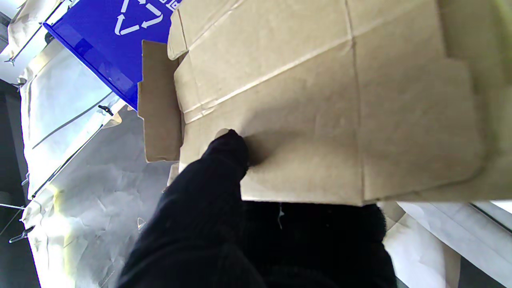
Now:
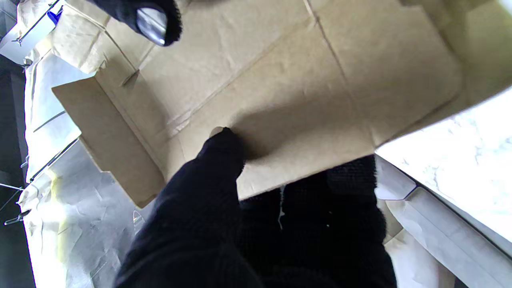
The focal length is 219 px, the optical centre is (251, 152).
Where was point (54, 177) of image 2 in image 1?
[56, 192]
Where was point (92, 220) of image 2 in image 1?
[96, 231]
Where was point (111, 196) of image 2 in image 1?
[114, 205]
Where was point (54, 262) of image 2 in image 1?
[62, 276]
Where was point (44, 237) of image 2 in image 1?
[50, 252]
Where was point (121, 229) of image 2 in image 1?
[126, 237]
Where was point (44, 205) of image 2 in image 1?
[47, 219]
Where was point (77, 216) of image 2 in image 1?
[81, 228]
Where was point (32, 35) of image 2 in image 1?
[24, 54]
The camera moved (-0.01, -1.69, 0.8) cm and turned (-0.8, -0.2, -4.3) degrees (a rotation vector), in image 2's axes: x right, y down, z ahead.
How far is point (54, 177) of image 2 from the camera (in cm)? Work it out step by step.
In image 1: (56, 192)
Lens distortion: small
Corrected for the turn = (56, 192) rotated by (0.8, 0.2, 4.3) degrees = (55, 174)
Disparity in y = 174 - 177 = -3 px, too small to triangulate
Depth by eye ≈ 107.5 cm
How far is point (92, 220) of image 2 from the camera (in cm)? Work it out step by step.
In image 1: (96, 231)
Lens distortion: small
Corrected for the turn = (96, 231) rotated by (0.8, 0.2, 4.3) degrees = (93, 216)
Disparity in y = 216 - 220 = -4 px, too small to triangulate
Depth by eye ≈ 88.0 cm
